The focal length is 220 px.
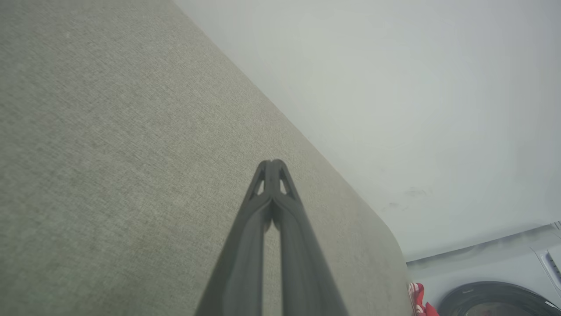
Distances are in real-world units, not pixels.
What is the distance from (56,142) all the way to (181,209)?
0.097 m

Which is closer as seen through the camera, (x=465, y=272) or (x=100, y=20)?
(x=100, y=20)

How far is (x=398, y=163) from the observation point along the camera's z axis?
742 millimetres

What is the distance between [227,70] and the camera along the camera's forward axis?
37.6 cm

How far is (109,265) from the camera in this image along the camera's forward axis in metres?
0.131

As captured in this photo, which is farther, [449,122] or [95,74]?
[449,122]

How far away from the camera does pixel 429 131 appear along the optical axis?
658 millimetres

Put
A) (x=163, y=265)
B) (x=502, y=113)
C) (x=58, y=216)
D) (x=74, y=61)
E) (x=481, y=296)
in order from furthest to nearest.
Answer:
(x=481, y=296)
(x=502, y=113)
(x=74, y=61)
(x=163, y=265)
(x=58, y=216)

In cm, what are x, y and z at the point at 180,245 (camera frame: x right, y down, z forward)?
(-7.8, 7.6, 16.9)

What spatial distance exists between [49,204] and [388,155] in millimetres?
788

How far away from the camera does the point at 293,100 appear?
648 mm

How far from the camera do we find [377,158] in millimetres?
738

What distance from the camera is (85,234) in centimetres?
12.9

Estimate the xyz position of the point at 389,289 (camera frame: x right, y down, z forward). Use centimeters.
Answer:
(20.7, 26.2, 39.6)

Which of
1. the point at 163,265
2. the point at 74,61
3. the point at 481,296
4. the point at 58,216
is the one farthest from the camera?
the point at 481,296

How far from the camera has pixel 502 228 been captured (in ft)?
2.890

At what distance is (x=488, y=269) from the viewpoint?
0.875m

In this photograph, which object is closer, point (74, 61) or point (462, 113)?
point (74, 61)

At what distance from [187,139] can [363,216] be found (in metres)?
0.413

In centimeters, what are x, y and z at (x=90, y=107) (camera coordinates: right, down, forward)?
(-14.9, -3.3, 16.6)

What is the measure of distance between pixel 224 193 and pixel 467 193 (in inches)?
37.84

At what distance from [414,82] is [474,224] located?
2.444 feet

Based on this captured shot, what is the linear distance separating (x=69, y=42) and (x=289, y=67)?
1.580 feet
